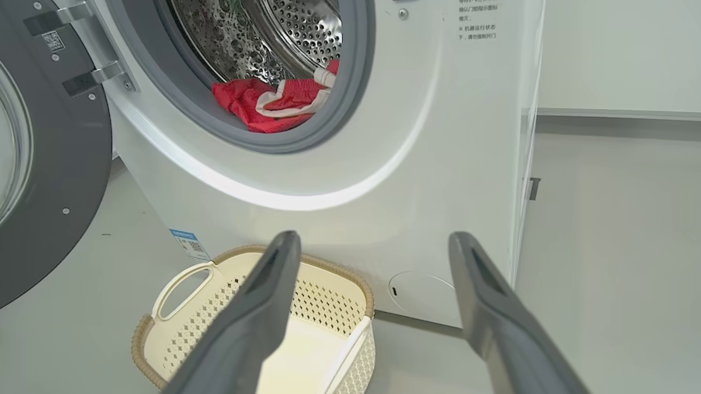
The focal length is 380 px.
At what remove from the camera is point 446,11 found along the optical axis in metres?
0.30

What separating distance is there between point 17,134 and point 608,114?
38.06 inches

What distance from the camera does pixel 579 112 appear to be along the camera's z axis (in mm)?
801

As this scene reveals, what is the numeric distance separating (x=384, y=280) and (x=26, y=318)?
0.76 m

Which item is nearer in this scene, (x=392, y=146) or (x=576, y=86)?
(x=392, y=146)

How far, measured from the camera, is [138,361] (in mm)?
401

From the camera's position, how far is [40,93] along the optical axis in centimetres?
41.9

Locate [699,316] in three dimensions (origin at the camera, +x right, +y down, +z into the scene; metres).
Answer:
(0.445, 0.150, 0.446)

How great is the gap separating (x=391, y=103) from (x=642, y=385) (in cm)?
42.0

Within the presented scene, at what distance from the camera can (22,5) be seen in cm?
40.5

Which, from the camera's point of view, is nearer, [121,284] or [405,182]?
[405,182]

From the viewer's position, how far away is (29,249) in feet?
1.42

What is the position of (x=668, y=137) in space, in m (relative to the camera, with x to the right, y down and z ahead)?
(0.664, -0.125, 0.777)

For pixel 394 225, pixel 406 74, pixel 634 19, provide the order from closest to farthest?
pixel 406 74, pixel 394 225, pixel 634 19

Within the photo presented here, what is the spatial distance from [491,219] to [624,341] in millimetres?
261

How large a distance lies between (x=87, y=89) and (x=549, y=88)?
804 millimetres

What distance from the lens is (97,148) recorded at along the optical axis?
0.48 metres

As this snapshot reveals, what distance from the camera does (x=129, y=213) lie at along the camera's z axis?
1030 mm

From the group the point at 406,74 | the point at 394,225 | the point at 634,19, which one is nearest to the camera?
the point at 406,74

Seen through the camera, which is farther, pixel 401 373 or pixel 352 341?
pixel 401 373

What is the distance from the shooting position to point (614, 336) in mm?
452

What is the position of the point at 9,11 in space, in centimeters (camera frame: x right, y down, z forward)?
(-34.6, -18.8, 39.4)

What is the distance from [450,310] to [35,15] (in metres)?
0.58
